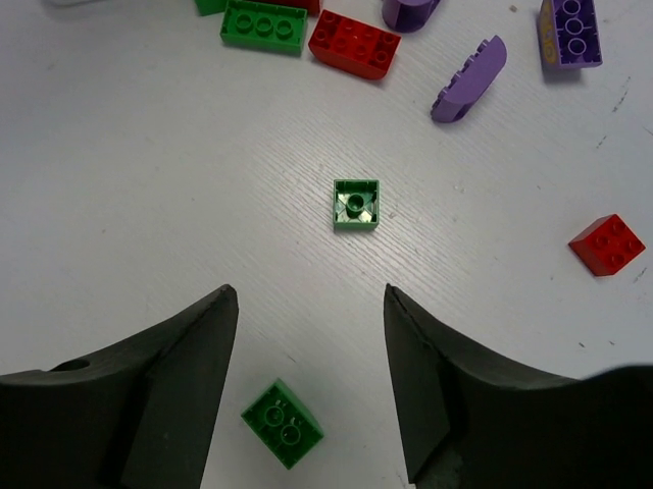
Which side of the image would the purple brick located at (470,82) move toward on its way to the green brick located at (278,417), the left or the right? Answer in JSON.
=> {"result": "left"}
Direction in the image for moving the purple brick located at (470,82) to the green brick located at (278,417)? Answer up or down. Answer in JSON.
=> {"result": "down"}
